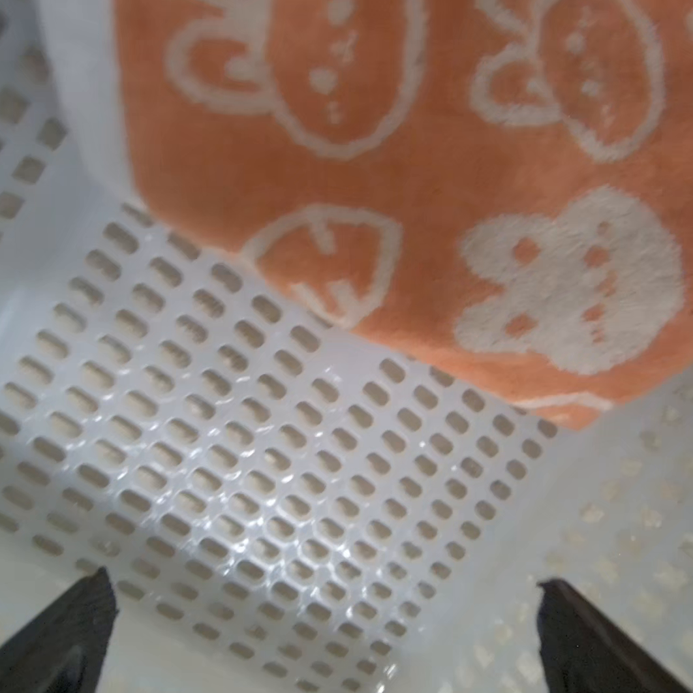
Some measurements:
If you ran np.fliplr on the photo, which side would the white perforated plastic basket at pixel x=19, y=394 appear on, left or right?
Right
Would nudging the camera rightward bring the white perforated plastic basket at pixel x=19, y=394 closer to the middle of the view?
No
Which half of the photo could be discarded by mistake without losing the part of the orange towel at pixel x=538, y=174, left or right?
Left
